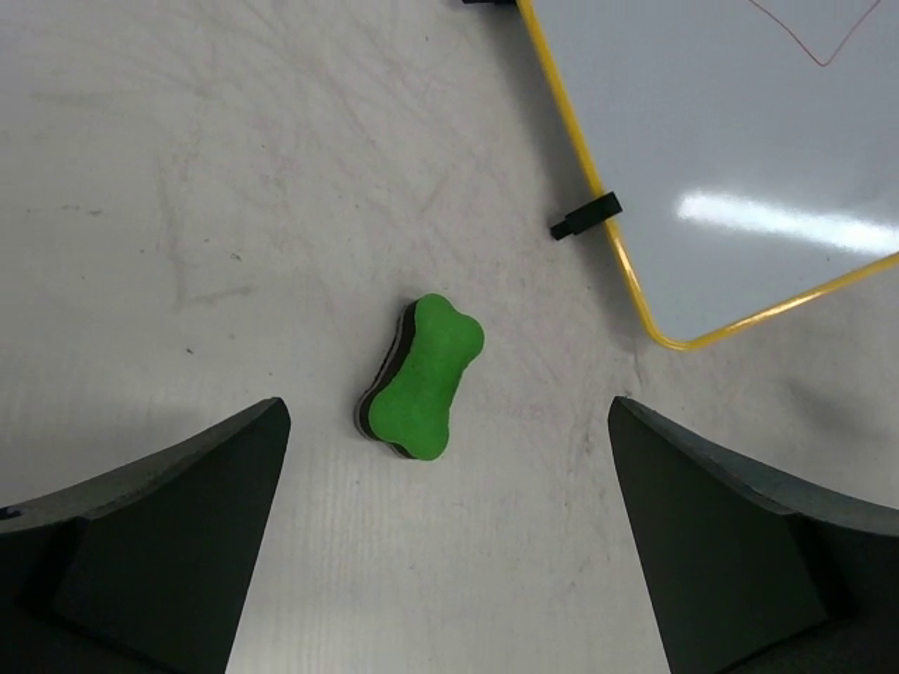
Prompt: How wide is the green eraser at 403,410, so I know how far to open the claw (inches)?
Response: Just about 1.4 in.

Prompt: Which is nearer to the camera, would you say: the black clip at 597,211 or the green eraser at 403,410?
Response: Should be the green eraser.

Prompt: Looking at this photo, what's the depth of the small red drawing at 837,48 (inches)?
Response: 12.2 in.

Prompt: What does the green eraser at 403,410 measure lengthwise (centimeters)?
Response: I'd put the green eraser at 403,410 at 6.9 cm.

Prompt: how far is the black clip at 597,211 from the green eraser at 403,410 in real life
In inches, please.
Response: Estimated: 6.4 in.

